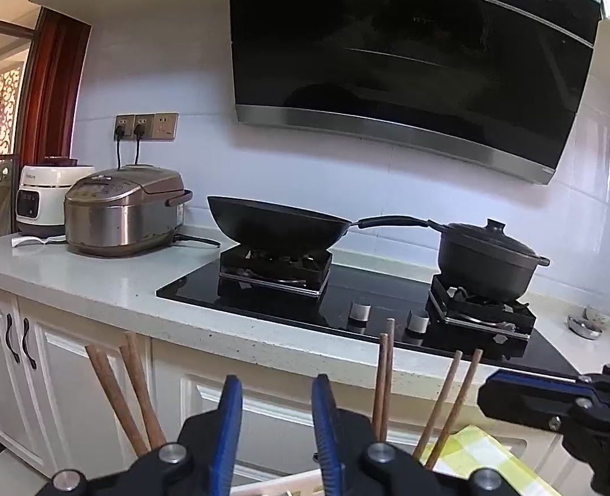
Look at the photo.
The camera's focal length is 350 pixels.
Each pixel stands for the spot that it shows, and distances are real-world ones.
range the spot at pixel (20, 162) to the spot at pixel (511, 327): 160.5 centimeters.
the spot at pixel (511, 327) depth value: 63.2 centimeters.
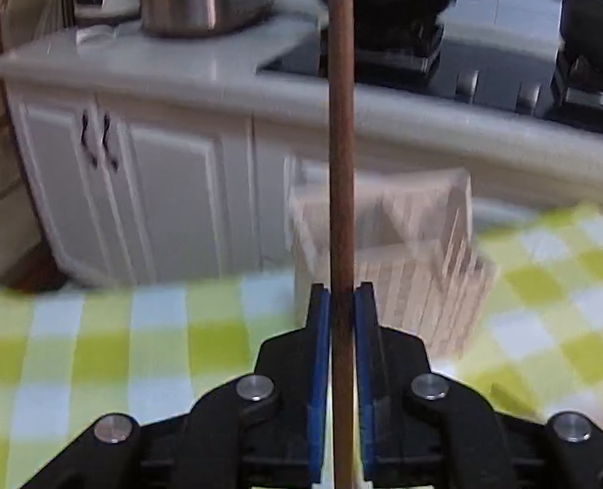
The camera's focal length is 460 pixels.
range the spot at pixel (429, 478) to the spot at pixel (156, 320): 40.0 centimeters.
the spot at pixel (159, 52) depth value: 85.7 centimeters.
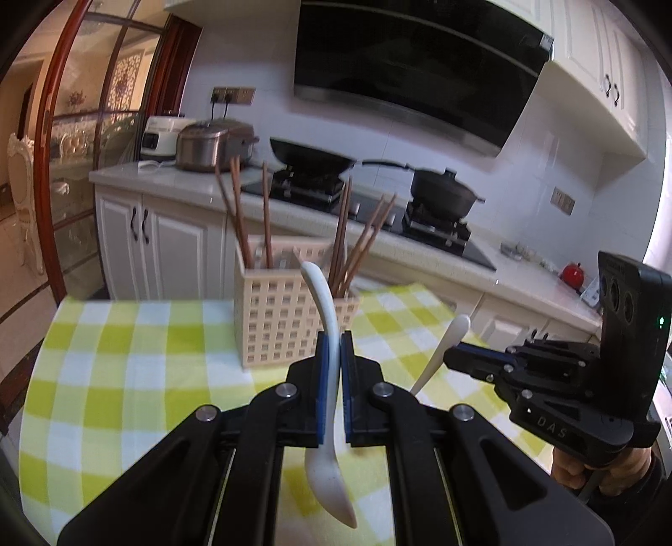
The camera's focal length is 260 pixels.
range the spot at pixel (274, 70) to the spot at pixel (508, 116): 104.6 centimeters.
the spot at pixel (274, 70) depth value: 91.2 centimeters.
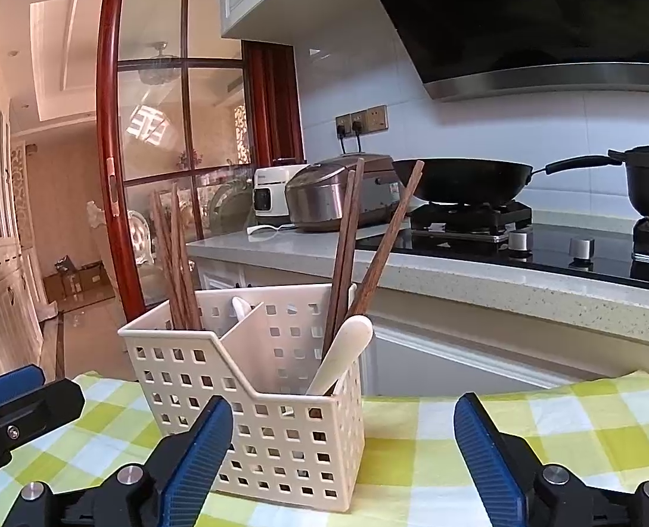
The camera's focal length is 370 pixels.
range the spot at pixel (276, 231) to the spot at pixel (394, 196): 40.4 centimeters.
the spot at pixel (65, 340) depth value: 287.2 centimeters.
